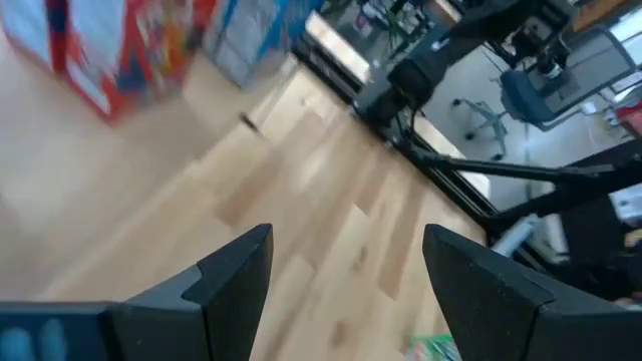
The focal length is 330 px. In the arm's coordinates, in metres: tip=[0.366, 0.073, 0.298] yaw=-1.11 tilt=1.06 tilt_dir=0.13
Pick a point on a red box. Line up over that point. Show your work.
Red box: pixel (34, 18)
Going straight down, the gripper lands at: (181, 354)
Gap right in the image ≈ -0.163 m
Gap up in the image ≈ 0.151 m
Image right, in the arm's axes = (cos(yaw), sin(yaw)) = (cos(-1.11), sin(-1.11)) = (0.445, -0.896)
Image up, in the arm's axes = (-sin(yaw), cos(yaw)) = (0.896, 0.445)
Move = gap right × image right + gap up × image up = -0.163 × (0.445, -0.896) + 0.151 × (0.896, 0.445) = (0.063, 0.213) m
New position = tip + move = (0.366, 0.073) + (0.063, 0.213) = (0.429, 0.286) m
Distance to move = √(0.063² + 0.213²) = 0.222 m
Lined up before moving (within 0.02 m)? 0.222 ≥ 0.02, so no
